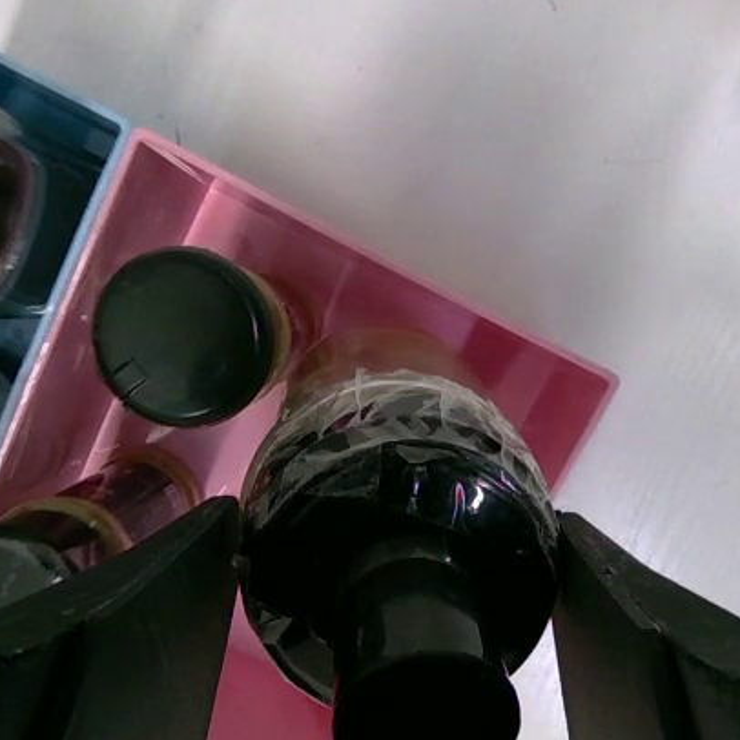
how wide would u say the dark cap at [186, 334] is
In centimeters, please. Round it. Approx. 4 cm
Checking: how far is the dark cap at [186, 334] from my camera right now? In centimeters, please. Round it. Approx. 16 cm
